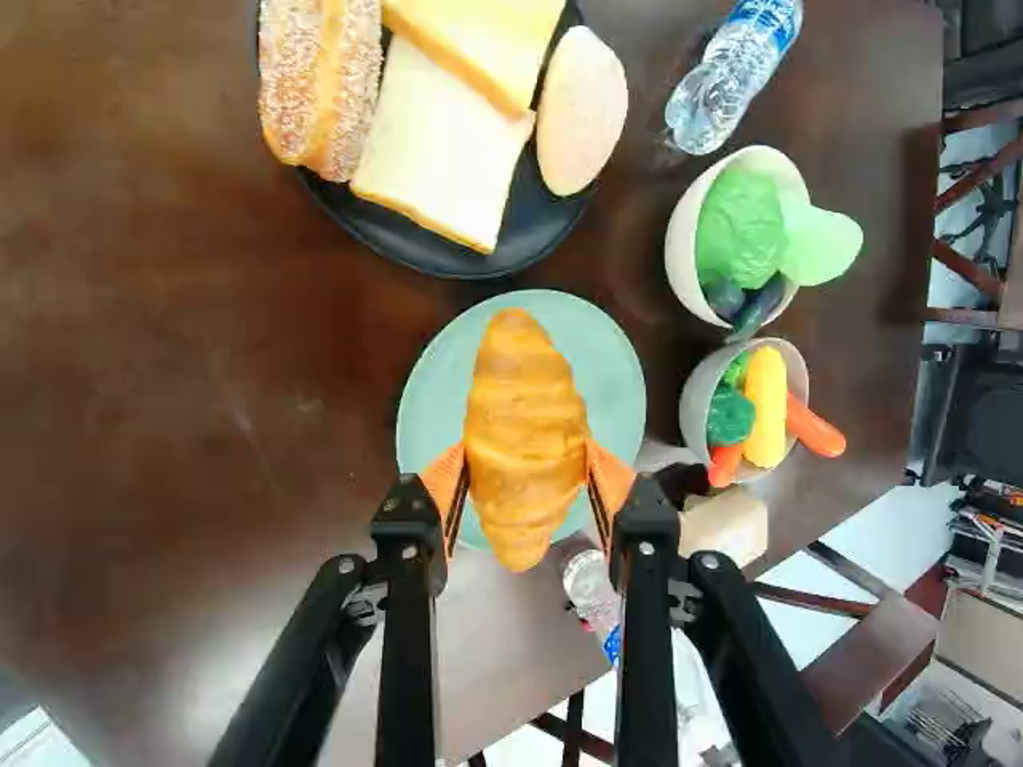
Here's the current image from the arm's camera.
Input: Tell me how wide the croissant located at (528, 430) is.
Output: Approximately 0.055 m
